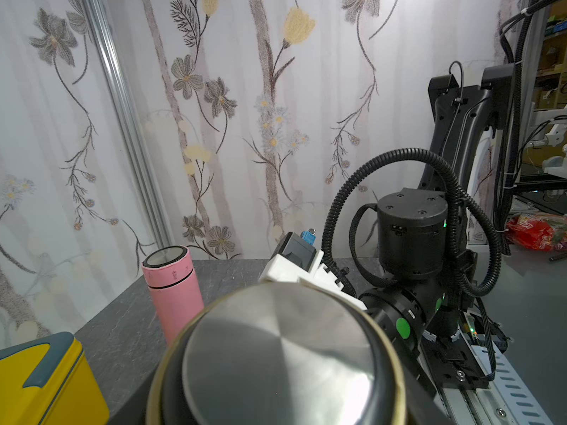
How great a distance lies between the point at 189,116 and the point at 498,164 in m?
0.851

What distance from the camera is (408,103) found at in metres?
0.614

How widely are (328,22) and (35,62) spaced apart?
670 mm

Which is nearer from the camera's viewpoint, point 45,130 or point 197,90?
point 45,130

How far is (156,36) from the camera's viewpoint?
635 mm

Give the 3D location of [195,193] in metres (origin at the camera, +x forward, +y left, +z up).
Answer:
(0.772, 0.286, 0.060)

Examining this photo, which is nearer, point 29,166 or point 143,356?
point 143,356

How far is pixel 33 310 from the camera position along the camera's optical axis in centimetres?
48.9

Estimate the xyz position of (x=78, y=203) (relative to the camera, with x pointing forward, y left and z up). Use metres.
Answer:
(0.585, 0.507, 0.021)

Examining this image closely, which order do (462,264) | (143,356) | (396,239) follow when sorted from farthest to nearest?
(143,356) > (462,264) > (396,239)

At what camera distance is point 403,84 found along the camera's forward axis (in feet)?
1.972

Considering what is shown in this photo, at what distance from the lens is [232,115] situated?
0.677m

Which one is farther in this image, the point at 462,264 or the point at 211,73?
the point at 211,73

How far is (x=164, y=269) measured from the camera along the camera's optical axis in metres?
0.316

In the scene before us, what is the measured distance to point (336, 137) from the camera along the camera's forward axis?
663 mm

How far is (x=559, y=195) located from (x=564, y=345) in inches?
37.69

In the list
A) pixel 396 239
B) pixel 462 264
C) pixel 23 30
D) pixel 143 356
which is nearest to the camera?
pixel 396 239

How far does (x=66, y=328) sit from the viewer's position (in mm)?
538

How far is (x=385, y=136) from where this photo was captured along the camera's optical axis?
646 mm

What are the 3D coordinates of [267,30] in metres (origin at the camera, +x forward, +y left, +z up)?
(0.599, 0.042, 0.435)

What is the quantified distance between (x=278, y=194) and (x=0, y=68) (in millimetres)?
641

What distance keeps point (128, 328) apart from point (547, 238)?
1031 mm

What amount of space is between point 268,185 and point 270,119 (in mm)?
179
